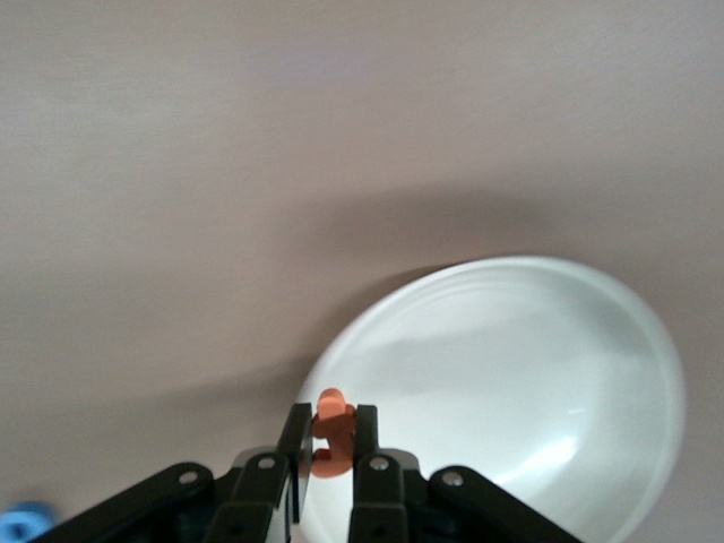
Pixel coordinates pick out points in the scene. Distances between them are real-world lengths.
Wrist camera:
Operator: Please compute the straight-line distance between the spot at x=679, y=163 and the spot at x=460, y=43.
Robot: My estimate is 12.6 cm.
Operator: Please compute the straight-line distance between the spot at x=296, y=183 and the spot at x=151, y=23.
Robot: My estimate is 8.7 cm.
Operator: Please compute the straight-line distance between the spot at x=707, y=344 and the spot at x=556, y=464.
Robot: My estimate is 10.8 cm.
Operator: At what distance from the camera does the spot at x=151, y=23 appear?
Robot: 17.9 cm or so.
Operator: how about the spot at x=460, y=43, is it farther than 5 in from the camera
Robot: Yes
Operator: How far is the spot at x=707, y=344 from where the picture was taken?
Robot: It's about 24.3 cm away.
